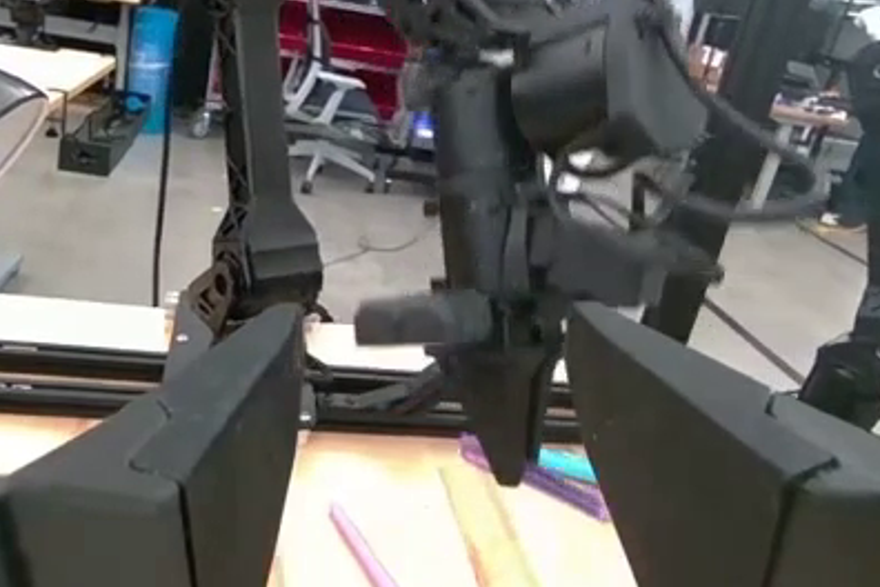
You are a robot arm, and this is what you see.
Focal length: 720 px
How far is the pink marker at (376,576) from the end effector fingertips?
The fingertips are 16.5 in from the pink marker at (376,576).
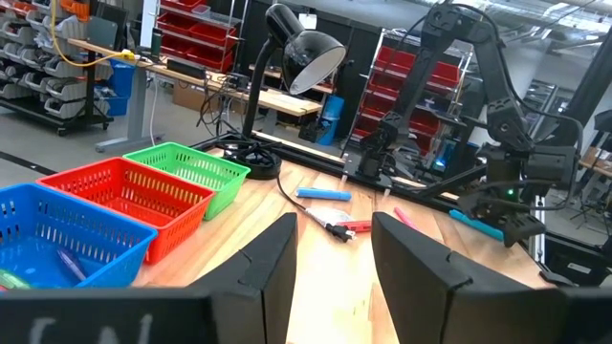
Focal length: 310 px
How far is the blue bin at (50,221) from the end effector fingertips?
The fingertips are 13.7 in from the blue bin at (50,221).
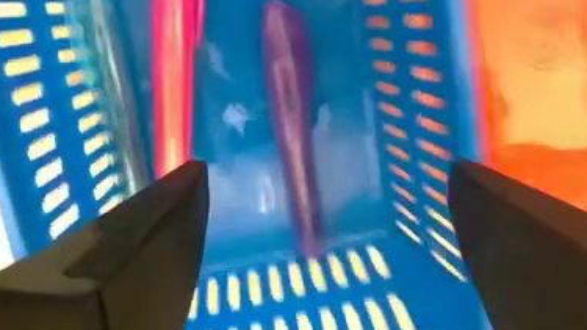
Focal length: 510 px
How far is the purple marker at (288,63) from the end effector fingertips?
The fingertips are 2.5 in from the purple marker at (288,63).
